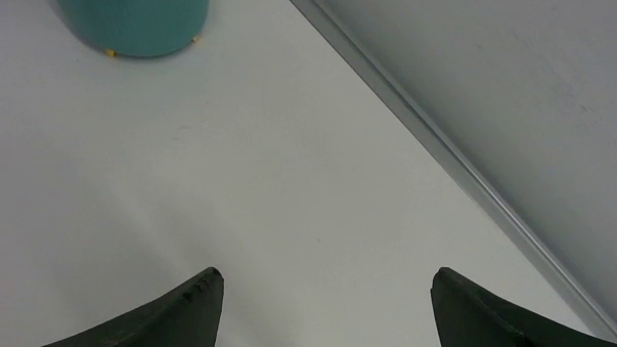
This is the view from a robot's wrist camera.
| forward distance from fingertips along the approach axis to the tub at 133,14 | 11.4 inches |
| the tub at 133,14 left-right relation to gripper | left |
